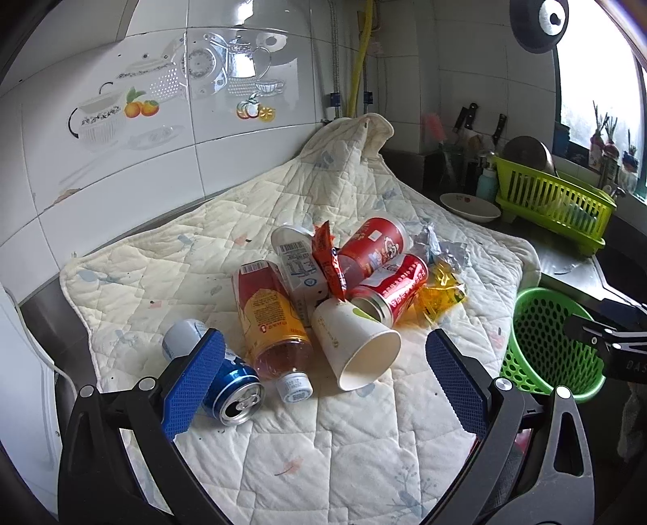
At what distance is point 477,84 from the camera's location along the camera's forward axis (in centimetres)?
62.8

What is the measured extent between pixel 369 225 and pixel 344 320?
6.98 inches

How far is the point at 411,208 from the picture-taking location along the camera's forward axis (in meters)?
0.578

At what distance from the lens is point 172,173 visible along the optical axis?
1.203 feet

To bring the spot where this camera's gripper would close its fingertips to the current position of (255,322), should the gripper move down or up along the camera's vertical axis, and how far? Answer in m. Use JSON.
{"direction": "down", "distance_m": 0.026}

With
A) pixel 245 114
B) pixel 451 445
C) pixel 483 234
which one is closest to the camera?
pixel 451 445

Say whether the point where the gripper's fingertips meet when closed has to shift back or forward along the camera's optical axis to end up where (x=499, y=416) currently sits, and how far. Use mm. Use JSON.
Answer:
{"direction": "back", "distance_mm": 83}

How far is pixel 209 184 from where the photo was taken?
0.435m

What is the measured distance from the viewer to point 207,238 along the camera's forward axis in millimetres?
433

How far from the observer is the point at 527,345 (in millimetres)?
426

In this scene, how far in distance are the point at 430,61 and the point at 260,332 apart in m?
0.979

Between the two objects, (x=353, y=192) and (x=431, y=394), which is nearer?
(x=431, y=394)

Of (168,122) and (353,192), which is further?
(353,192)

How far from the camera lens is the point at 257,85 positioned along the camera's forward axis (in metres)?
0.416

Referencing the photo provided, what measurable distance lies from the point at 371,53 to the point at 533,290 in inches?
31.77

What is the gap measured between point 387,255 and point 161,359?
1.113ft

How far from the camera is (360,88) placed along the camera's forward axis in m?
0.608

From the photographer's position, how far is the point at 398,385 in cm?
23.1

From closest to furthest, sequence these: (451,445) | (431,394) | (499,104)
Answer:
(451,445), (431,394), (499,104)

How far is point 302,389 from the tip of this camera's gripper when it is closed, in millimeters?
101

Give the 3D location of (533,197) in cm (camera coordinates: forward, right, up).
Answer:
(48.2, 56.2, 17.2)

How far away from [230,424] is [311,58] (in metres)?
0.729

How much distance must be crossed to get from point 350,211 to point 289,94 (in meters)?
0.320

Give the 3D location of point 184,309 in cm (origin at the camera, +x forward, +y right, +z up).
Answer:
(33.4, -21.6, -7.5)

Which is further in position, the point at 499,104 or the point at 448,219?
the point at 499,104

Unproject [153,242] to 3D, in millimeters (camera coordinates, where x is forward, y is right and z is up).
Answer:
(341, -285, 31)

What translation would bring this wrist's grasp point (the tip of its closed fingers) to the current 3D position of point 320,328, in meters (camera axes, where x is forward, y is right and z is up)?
(0.117, -0.005, -0.034)
